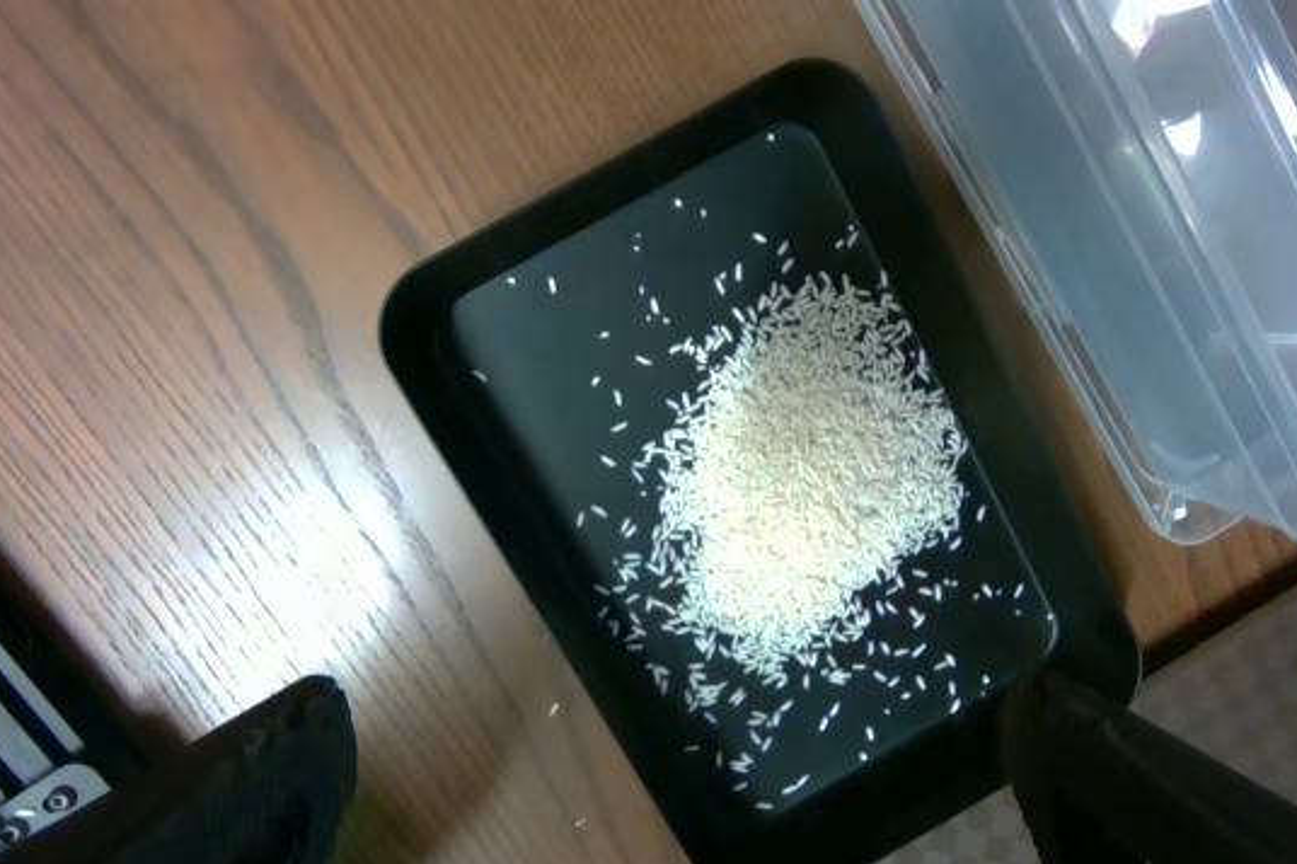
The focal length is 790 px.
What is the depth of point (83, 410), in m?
0.287
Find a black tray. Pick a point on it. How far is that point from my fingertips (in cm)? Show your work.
Where the fingertips would meet: at (665, 715), depth ≈ 9.5 cm
Black tray: at (782, 160), depth ≈ 29.8 cm
Ahead = object depth - fingertip depth = 29.8 - 9.5 = 20.3 cm
Right of the fingertips ≈ 4.2 cm
Down from the fingertips ≈ -13.9 cm
Total distance = √(ahead² + right² + down²) = √(20.3² + 4.2² + (-13.9)²) = 25.0 cm
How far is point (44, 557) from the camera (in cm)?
29.1
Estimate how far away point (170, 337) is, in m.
0.287
